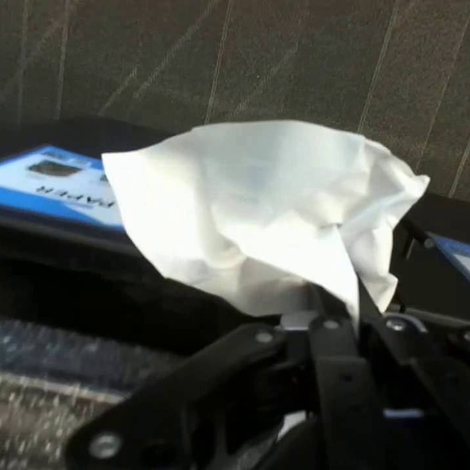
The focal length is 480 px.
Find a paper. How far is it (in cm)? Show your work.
Pixel: (254, 202)
Endpoints: (116, 205), (394, 228)
Apparent span = √((394 − 116)² + (228 − 205)²) = 279 px
Actual span ≈ 9.0 cm
Distance from the camera = focal length × actual span / apparent span = 480 × 9.0 / 279 = 15.5 cm
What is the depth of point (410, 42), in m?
0.94
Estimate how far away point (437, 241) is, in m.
0.58
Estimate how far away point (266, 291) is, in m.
0.15
